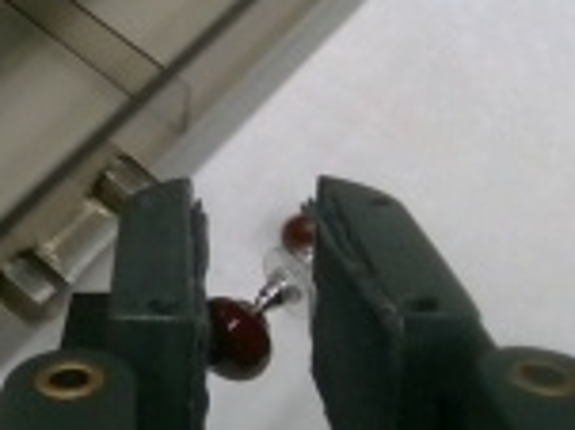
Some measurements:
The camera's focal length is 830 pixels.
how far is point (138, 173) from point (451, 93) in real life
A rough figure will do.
Roughly 8 cm in a straight line.

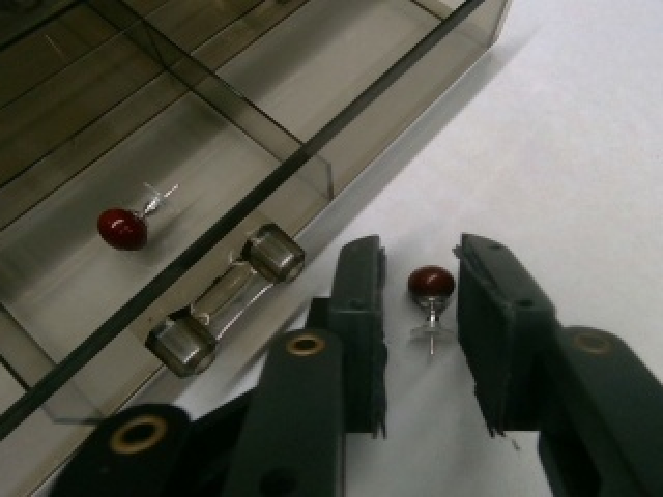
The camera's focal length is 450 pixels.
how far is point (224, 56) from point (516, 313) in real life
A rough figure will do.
Roughly 12 cm in a straight line.

